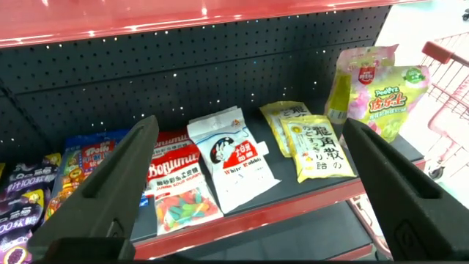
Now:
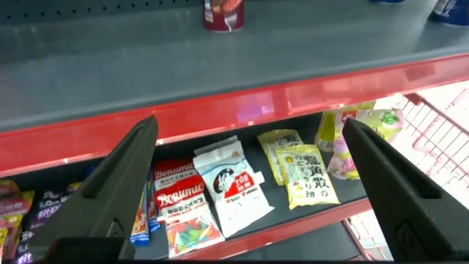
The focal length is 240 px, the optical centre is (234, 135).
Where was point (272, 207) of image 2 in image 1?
[278, 180]
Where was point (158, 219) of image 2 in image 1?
[146, 193]
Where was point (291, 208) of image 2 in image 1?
[300, 181]
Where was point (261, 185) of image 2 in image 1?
[265, 156]
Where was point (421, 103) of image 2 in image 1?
[450, 60]
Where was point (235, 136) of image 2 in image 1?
[235, 106]
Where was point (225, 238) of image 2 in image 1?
[223, 214]
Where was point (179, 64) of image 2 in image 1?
out of view
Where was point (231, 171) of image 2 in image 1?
[230, 141]
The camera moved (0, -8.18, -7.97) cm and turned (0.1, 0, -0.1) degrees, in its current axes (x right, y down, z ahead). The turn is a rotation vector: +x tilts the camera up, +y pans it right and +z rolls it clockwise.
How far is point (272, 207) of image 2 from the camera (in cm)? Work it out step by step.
Same point in image 1: (278, 180)
Lens distortion: small
Without the rotation = (278, 180) rotated by (-0.1, 0, 0.1) degrees = (278, 181)
Parallax in y = 181 − 207 = -26 px
Pixels from centre = 181 − 135 = 46 px
Depth = (focal length × move down − pixels from centre × move ahead) ÷ parallax = (240 × (-8.18) − 46 × (-7.97)) ÷ (-26) = (-1963.2 − (-366.62)) ÷ (-26) = -1596.58 ÷ (-26) = 61.4 cm
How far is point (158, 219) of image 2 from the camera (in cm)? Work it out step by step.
Same point in image 1: (146, 193)
Lens distortion: small
Without the rotation = (146, 193) rotated by (-0.1, 0, 0.1) degrees = (146, 193)
Parallax in y = 193 − 219 = -26 px
Pixels from centre = 193 − 135 = 58 px
Depth = (focal length × move down − pixels from centre × move ahead) ÷ parallax = (240 × (-8.18) − 58 × (-7.97)) ÷ (-26) = (-1963.2 − (-462.26)) ÷ (-26) = -1500.94 ÷ (-26) = 57.7 cm
